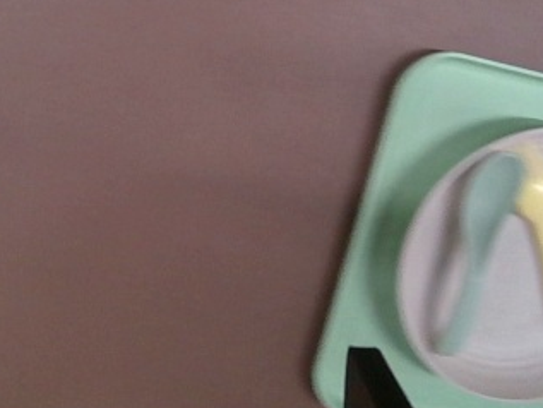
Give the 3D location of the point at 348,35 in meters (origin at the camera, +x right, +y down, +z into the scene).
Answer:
(0.049, -0.109, 0.429)

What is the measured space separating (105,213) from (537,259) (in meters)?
0.300

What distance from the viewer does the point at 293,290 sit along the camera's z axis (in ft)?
1.559

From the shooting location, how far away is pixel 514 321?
500 millimetres

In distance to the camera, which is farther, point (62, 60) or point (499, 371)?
point (499, 371)

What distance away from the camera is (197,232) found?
1.469ft

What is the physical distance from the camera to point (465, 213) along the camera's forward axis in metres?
0.469

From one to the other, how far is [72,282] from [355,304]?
19.5 cm

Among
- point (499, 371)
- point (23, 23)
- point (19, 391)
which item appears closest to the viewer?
point (23, 23)

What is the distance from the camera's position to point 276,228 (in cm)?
45.9

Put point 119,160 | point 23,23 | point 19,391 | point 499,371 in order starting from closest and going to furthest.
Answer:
point 23,23 → point 119,160 → point 19,391 → point 499,371

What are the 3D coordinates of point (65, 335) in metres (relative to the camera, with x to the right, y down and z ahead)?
(-0.140, 0.089, 0.450)

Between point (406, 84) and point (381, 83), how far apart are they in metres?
0.017

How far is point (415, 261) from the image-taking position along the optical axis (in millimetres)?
472

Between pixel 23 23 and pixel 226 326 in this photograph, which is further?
pixel 226 326

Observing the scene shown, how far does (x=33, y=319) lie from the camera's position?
442 mm

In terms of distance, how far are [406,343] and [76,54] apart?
1.002 ft

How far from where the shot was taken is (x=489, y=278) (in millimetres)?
484

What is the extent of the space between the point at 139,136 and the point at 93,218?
2.48 inches

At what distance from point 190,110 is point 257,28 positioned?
68mm

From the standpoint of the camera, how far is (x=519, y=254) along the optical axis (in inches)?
19.15

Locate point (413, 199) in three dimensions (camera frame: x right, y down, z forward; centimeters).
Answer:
(9.5, -0.4, 46.9)

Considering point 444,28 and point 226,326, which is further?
point 226,326
